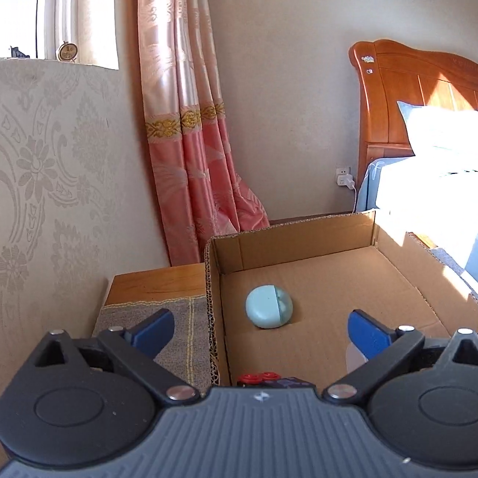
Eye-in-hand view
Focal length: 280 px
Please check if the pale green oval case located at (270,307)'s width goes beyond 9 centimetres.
No.
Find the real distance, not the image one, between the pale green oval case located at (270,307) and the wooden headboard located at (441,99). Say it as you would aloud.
One hundred fifty-five centimetres.
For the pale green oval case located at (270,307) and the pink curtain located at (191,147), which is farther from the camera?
The pink curtain.
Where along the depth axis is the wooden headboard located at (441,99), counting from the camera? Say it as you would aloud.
One hundred ten centimetres.
